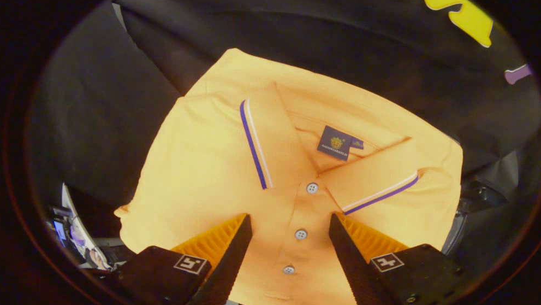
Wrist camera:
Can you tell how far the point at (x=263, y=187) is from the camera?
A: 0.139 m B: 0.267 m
A
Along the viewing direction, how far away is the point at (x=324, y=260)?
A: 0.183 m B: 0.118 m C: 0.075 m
B
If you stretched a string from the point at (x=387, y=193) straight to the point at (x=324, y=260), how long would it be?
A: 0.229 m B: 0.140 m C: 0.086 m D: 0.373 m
C
